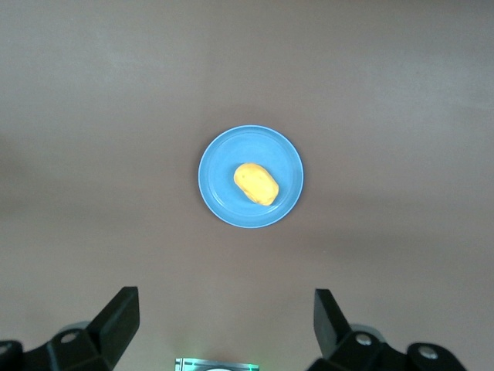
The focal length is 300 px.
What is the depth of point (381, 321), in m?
0.657
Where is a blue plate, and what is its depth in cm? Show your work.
Position in the image: (248, 143)
Opposite edges: (198, 176), (302, 176)
Size in the image = 302 - 198 = 104 px
True size ~ 19.7 cm
Depth = focal length * true size / size in the image = 300 * 19.7 / 104 = 56.8 cm
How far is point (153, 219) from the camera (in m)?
0.604
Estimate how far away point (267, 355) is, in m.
0.678
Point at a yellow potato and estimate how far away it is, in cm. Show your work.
Position in the image: (252, 178)
Opposite edges: (240, 165), (272, 201)
Size in the image = sqrt((272 - 240)**2 + (201 - 165)**2) = 48 px
True size ~ 8.9 cm
Depth = focal length * true size / size in the image = 300 * 8.9 / 48 = 55.6 cm
